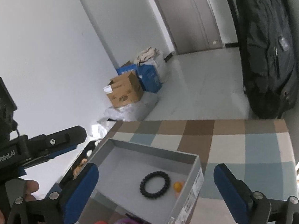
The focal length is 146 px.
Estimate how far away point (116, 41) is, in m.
1.344
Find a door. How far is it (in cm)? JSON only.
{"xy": [183, 6], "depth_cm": 172.9}
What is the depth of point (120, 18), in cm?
134.7
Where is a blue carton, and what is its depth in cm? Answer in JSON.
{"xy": [150, 77], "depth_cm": 137.7}
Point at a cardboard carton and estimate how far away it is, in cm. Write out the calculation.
Pixel: (125, 92)
Opposite edges: (108, 97), (140, 82)
Apparent span = √((140 − 108)² + (97 − 82)²) = 35 px
True span ≈ 30.3 cm
Depth = focal length × true span / apparent span = 146 × 30.3 / 35 = 126.4 cm
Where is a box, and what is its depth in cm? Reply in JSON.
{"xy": [196, 168], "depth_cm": 16.8}
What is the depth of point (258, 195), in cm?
6.1
